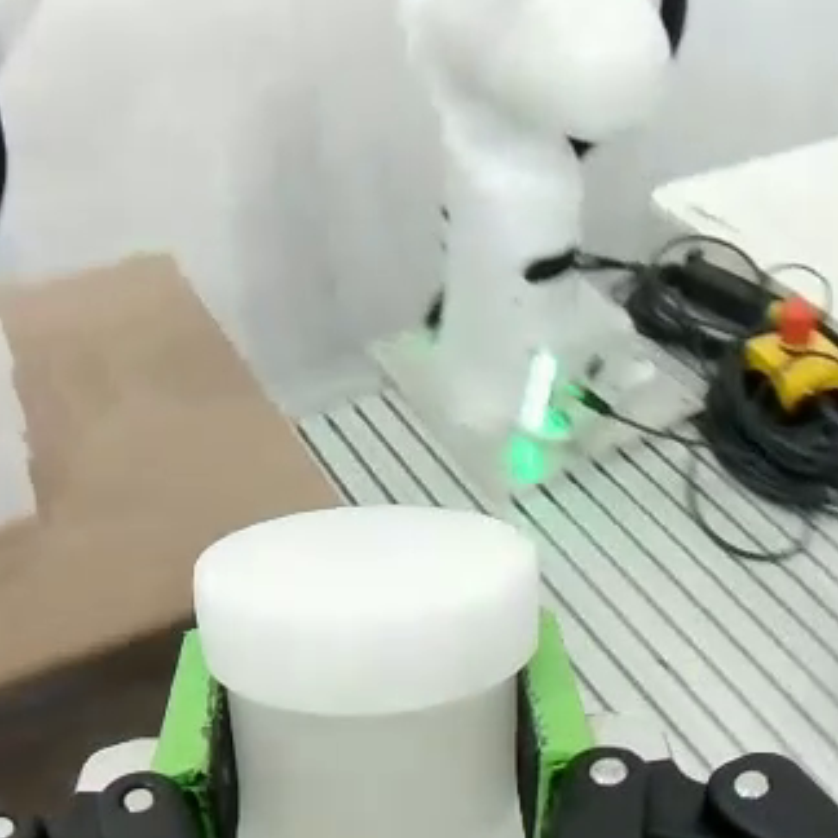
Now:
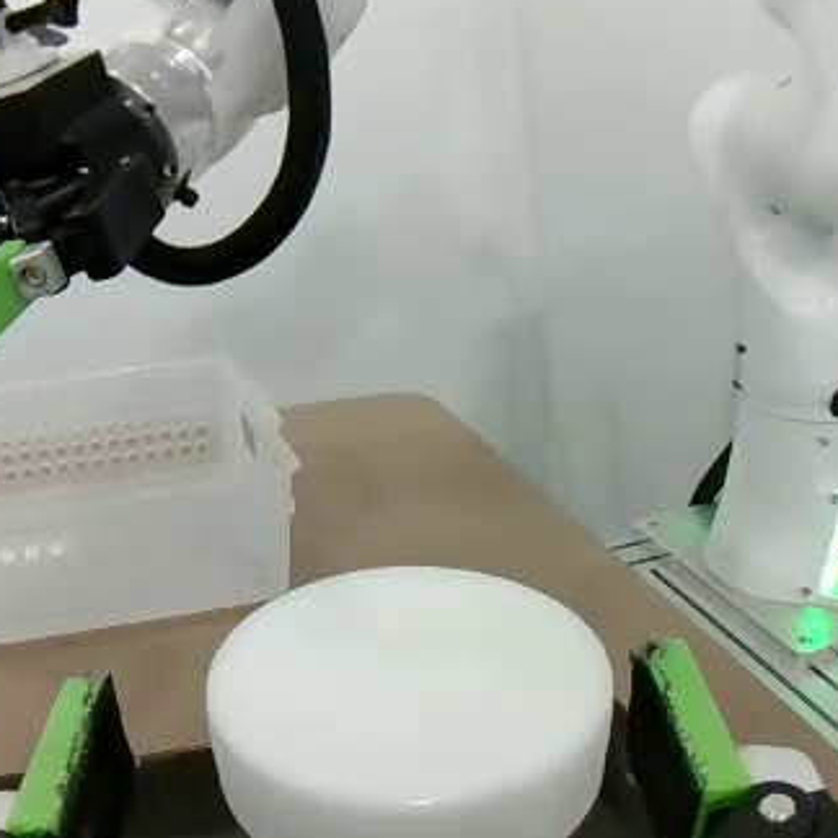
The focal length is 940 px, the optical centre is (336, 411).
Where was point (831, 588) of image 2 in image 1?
[536, 424]
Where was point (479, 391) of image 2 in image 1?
[255, 173]
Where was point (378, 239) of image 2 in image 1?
[144, 41]
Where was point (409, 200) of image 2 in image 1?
[173, 1]
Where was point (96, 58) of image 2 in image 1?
out of view
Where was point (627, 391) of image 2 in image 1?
[401, 162]
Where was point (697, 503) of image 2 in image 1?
[427, 328]
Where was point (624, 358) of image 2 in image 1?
[397, 131]
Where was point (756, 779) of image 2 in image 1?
on the gripper
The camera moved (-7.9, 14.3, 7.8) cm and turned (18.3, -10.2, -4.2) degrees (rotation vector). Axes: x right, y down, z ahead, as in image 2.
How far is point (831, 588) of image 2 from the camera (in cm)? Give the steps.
Match in image 1: (536, 424)
Lens distortion: too large to triangulate
Depth ≈ 65.3 cm
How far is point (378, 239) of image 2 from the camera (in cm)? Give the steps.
Match in image 1: (144, 41)
Lens distortion: too large to triangulate
Depth ≈ 143.0 cm
